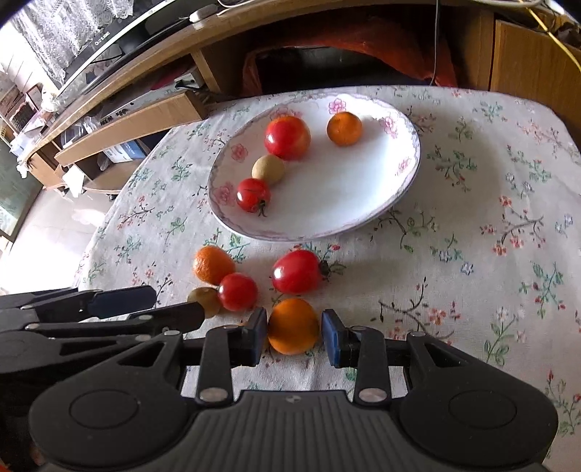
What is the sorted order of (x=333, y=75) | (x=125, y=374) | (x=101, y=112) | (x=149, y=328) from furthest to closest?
1. (x=101, y=112)
2. (x=333, y=75)
3. (x=149, y=328)
4. (x=125, y=374)

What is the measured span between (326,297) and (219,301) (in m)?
0.079

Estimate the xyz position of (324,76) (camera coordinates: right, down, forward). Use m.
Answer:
(0.050, -0.287, 0.371)

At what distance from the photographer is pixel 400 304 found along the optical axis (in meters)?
0.165

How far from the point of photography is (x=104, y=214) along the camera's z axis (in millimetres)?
1151

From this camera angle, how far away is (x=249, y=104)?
35.5cm

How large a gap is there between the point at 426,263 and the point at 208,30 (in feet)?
1.206

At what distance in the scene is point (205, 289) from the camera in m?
0.194

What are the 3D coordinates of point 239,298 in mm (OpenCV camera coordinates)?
(-37, 32, 184)

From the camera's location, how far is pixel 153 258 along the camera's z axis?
25.2 centimetres

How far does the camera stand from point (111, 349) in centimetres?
8.6

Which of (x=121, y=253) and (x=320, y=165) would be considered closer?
(x=320, y=165)

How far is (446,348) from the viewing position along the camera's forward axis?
0.242 feet

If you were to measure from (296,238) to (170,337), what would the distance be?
0.109 m

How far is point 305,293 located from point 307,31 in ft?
1.347

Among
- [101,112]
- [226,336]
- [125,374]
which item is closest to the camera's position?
[125,374]

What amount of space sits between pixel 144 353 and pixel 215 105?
1.399 ft

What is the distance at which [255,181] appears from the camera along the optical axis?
215 millimetres

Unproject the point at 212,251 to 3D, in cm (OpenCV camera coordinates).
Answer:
(-6.1, -0.1, 19.7)

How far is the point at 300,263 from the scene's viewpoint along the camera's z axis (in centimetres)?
17.5

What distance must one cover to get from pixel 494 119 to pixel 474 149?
6.6 centimetres

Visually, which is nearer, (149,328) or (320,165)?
(149,328)
